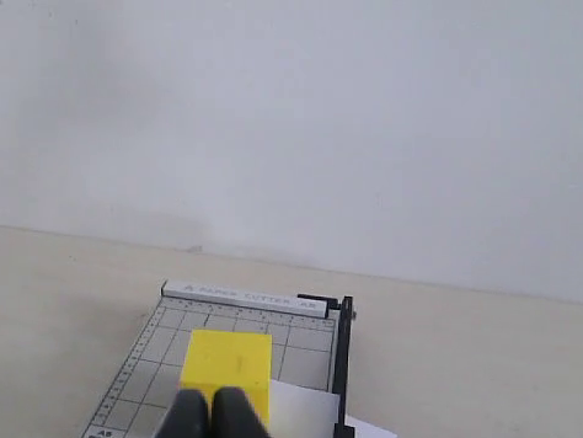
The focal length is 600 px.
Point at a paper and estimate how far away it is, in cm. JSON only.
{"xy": [304, 415], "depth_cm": 46.0}
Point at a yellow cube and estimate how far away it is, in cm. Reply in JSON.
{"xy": [222, 359], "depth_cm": 42.3}
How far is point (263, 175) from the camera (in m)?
0.681
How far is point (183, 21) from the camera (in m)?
0.619
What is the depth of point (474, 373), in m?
0.560
